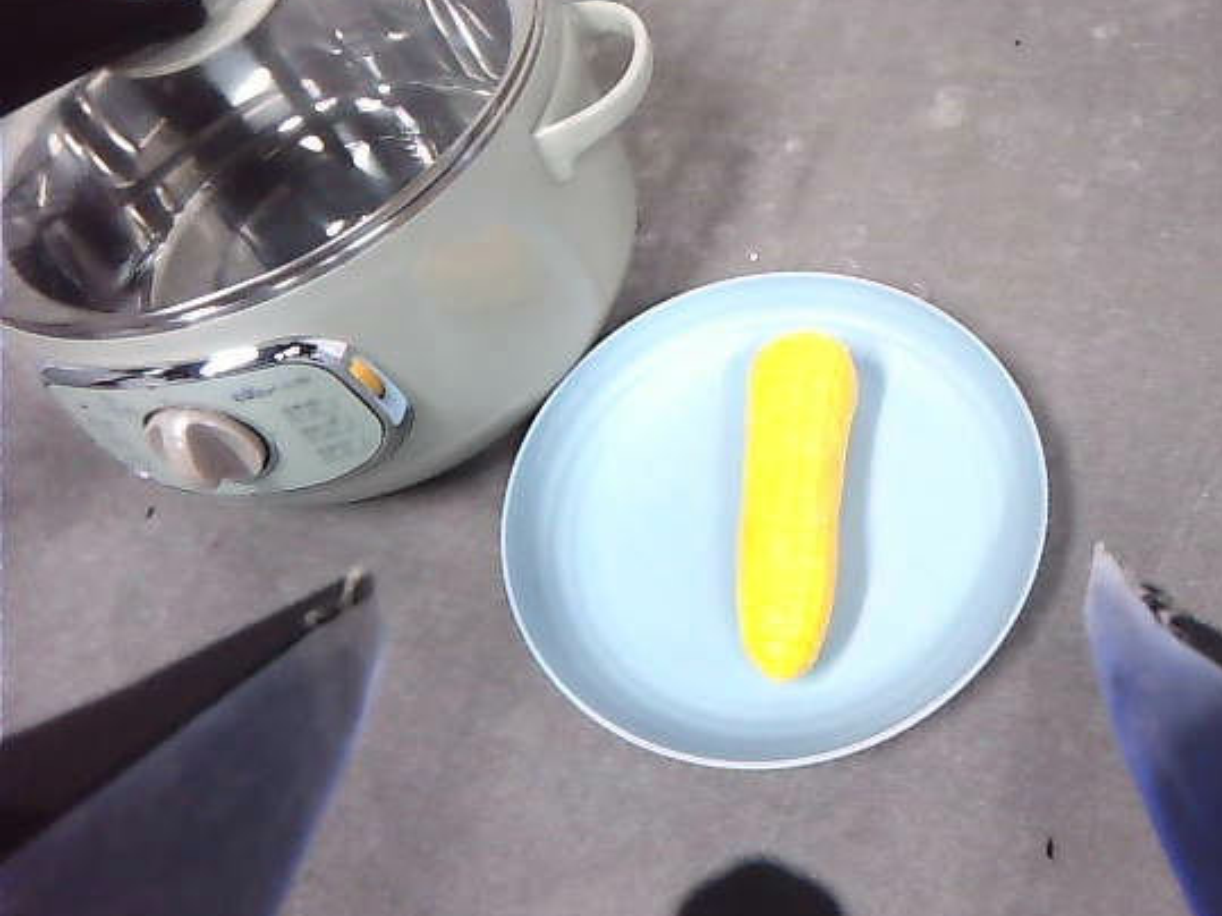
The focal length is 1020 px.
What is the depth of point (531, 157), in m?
0.357
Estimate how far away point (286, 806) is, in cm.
9.7
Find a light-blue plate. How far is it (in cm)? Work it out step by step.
Pixel: (622, 502)
Edge pixels: (504, 521), (1046, 521)
Span in the image = 1046 - 504 = 542 px
Physical span ≈ 19.7 cm
Depth = focal length · physical span / span in the image = 1020 · 19.7 / 542 = 37.1 cm
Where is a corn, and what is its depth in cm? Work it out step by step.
Pixel: (803, 372)
Edge pixels: (778, 679), (807, 333)
Span in the image = √((807 - 778)² + (679 - 333)²) = 347 px
Physical span ≈ 12.8 cm
Depth = focal length · physical span / span in the image = 1020 · 12.8 / 347 = 37.6 cm
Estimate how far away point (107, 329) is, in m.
0.323
